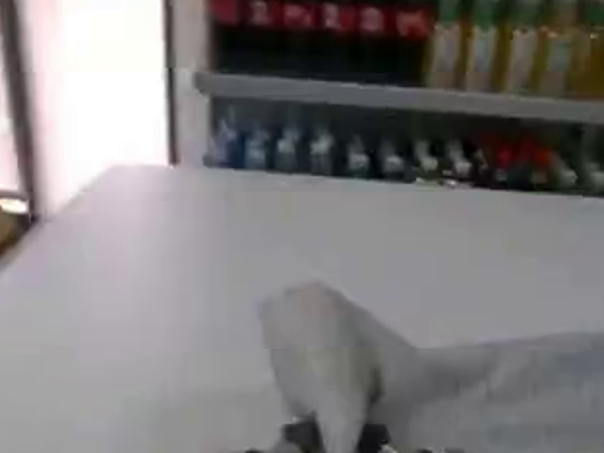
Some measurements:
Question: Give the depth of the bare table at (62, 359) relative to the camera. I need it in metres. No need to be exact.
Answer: Looks like 0.31 m.

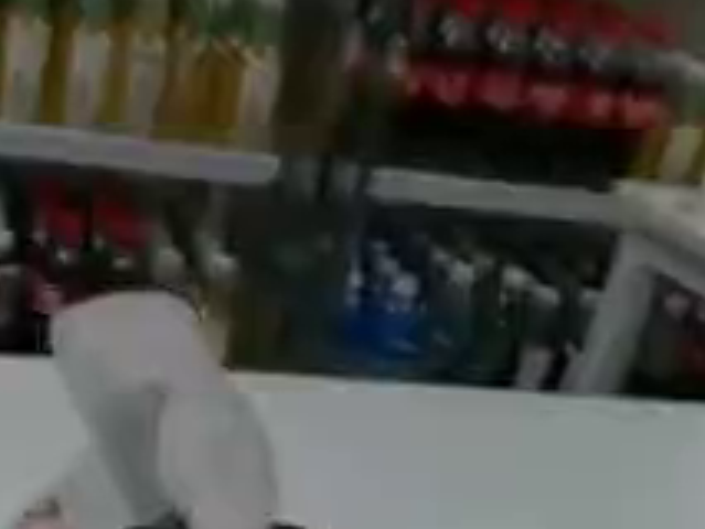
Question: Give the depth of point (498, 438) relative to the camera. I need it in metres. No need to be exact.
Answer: Looks like 0.63 m.

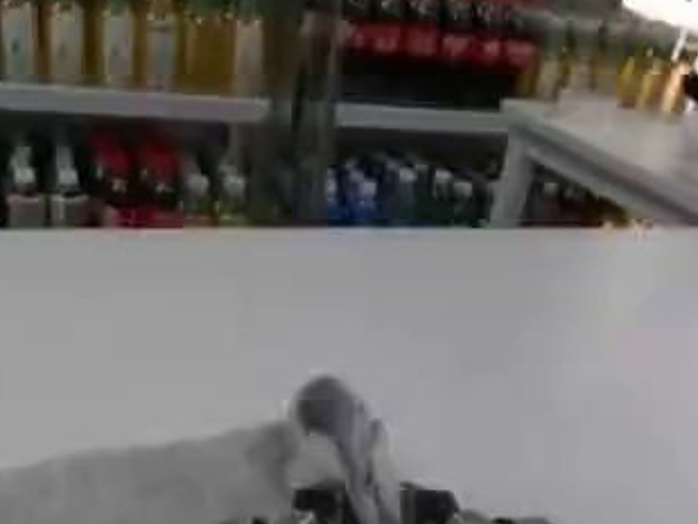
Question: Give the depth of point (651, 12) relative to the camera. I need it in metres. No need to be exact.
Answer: Looks like 1.92 m.

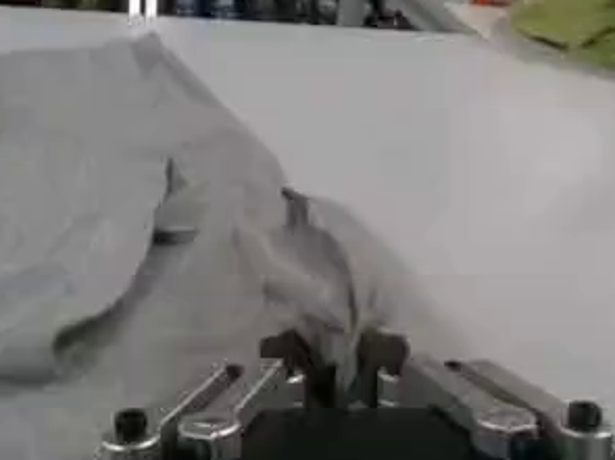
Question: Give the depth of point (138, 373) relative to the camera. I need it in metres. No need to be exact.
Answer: Looks like 0.28 m.

